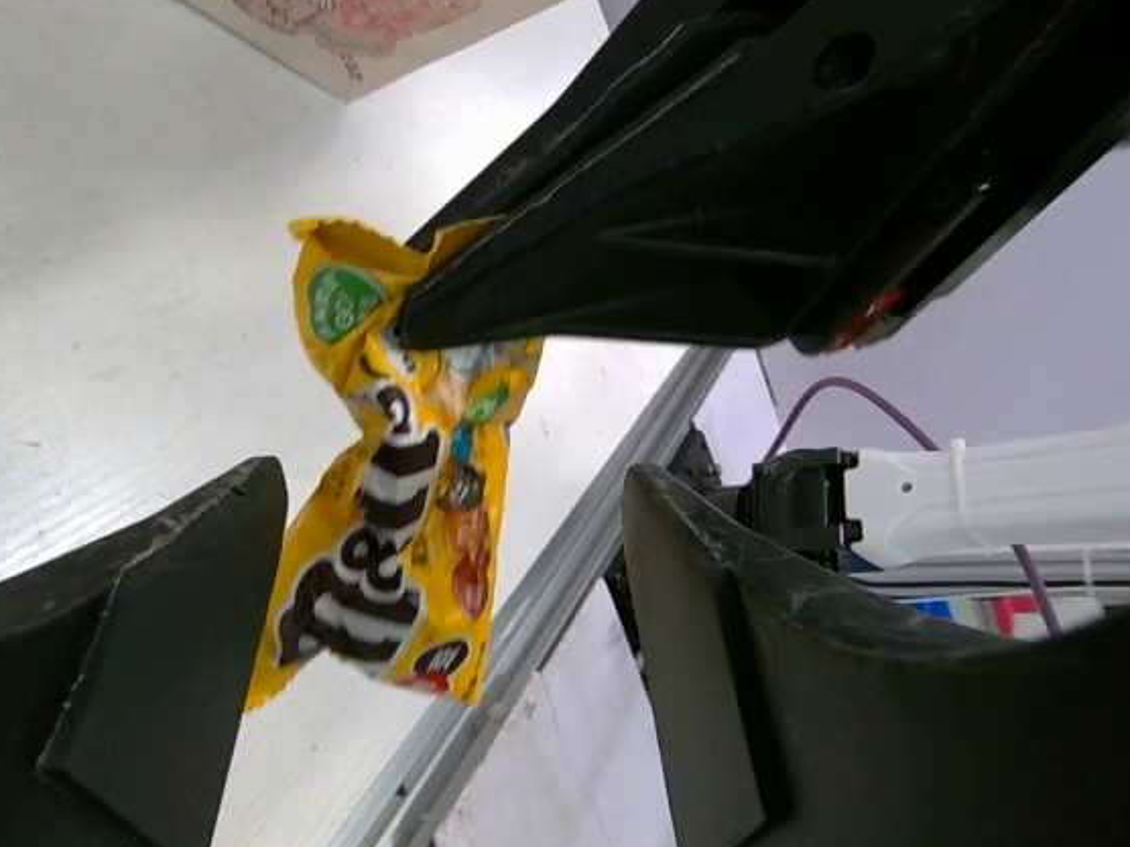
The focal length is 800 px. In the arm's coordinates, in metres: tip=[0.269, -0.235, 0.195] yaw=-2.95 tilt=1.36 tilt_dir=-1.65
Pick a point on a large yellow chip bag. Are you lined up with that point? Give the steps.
Large yellow chip bag: at (387, 565)
Where the gripper would land if lowered vertically: (444, 480)
Gap right in the image ≈ -0.004 m
Gap up in the image ≈ -0.016 m
Image right, in the arm's axes = (cos(yaw), sin(yaw)) = (cos(-2.95), sin(-2.95)) = (-0.982, -0.190)
Image up, in the arm's axes = (-sin(yaw), cos(yaw)) = (0.190, -0.982)
Move = gap right * image right + gap up * image up = -0.004 * (-0.982, -0.190) + (-0.016) * (0.190, -0.982) = (0.001, 0.016) m
Target = tip + move = (0.269, -0.235) + (0.001, 0.016) = (0.270, -0.219) m
Distance to move = sqrt(0.001^2 + 0.016^2) = 0.016 m
Lined up (within 0.02 m)? 0.016 < 0.02, so yes
